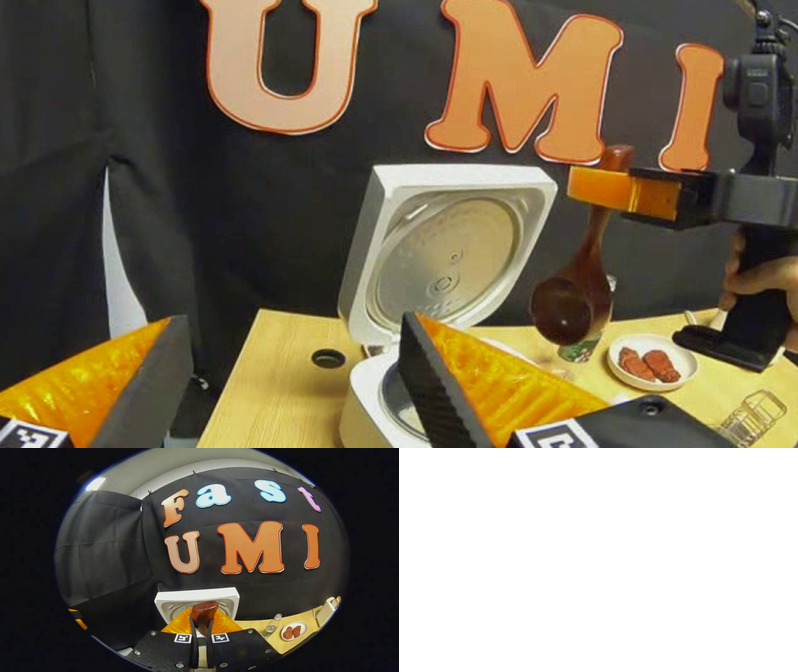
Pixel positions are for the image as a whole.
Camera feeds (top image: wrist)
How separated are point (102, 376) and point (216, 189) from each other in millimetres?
804

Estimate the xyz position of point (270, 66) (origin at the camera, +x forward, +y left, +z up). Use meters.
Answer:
(0.715, 0.217, 0.308)

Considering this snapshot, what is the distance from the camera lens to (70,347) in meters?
0.684

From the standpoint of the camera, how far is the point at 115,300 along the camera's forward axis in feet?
2.917

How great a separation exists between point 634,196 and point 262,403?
0.568 m

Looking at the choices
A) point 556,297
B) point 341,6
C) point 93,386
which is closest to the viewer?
point 93,386

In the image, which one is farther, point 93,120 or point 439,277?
point 93,120

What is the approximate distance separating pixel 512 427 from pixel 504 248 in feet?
1.439

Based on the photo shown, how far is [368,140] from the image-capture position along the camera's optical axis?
0.779 meters

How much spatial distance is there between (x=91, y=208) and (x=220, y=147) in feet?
0.971

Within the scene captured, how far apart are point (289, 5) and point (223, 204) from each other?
0.460 m

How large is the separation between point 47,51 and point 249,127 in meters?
0.403

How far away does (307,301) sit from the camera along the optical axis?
938mm

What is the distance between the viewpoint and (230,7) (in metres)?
0.665

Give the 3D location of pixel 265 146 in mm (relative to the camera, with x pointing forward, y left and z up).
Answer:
(791, 244, 160)

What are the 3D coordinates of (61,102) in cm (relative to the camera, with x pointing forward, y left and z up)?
(58.0, 56.5, 21.5)

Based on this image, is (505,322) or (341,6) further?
(505,322)

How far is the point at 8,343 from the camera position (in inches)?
19.55

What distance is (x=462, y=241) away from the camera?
48.0 cm

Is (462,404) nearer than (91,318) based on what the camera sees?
Yes

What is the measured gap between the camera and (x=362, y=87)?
73.7 centimetres

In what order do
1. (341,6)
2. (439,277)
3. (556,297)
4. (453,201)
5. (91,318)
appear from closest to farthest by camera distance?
(556,297) → (453,201) → (439,277) → (341,6) → (91,318)

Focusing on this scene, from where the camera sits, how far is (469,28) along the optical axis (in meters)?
0.700
